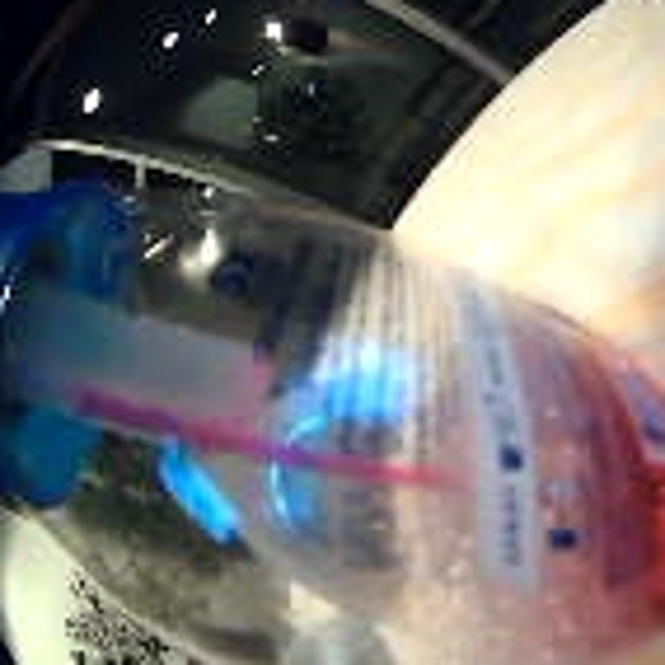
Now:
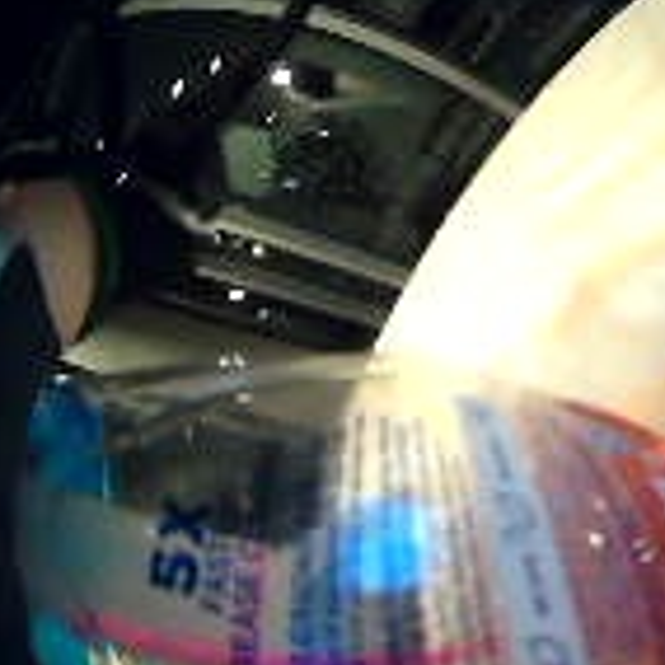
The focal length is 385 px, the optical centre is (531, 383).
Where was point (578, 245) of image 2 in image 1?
[550, 193]
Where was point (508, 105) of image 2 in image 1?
[500, 70]
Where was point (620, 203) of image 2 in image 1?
[591, 158]
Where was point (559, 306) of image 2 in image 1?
[529, 245]
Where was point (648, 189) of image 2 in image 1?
[617, 146]
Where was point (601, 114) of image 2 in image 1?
[585, 82]
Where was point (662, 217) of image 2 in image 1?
[626, 169]
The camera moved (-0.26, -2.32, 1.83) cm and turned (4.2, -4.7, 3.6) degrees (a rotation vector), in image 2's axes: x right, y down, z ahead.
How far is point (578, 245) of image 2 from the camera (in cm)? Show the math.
Same point in image 1: (550, 193)
Lens distortion: too large to triangulate
Depth by eye ≈ 19.2 cm
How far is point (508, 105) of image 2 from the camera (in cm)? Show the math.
Same point in image 1: (500, 70)
Lens distortion: too large to triangulate
Depth by eye ≈ 93.7 cm
